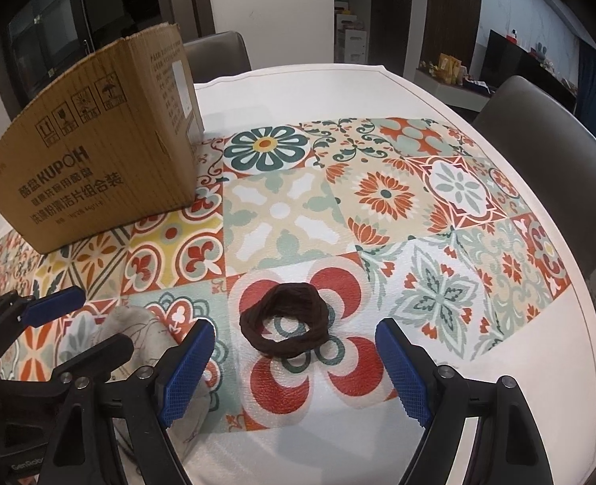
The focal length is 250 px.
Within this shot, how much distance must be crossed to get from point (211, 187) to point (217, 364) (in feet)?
0.504

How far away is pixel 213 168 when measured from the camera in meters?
0.229

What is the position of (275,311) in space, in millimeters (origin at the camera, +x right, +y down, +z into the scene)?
(-13, 41, 140)

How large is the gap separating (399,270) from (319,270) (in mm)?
55

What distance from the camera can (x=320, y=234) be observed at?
0.577 feet

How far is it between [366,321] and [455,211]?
0.443ft

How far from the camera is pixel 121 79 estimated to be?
92 millimetres

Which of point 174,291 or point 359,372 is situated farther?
point 174,291

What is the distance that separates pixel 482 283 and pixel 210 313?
198mm

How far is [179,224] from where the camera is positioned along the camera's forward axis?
187mm

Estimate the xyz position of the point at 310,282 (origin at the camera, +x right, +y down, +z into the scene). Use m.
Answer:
(0.008, 0.026, 0.155)

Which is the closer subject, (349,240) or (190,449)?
(190,449)

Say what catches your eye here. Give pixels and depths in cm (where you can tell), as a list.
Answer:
- pouch (139, 331): 11.5 cm
- dark brown coiled hair band (285, 324)
- round white table (569, 338)

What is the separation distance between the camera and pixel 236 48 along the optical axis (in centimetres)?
42.1

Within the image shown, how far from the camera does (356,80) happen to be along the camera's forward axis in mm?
388

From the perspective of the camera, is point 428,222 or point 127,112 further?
point 428,222

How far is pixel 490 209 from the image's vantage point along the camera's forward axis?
0.191 metres

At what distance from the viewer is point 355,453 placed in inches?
3.67
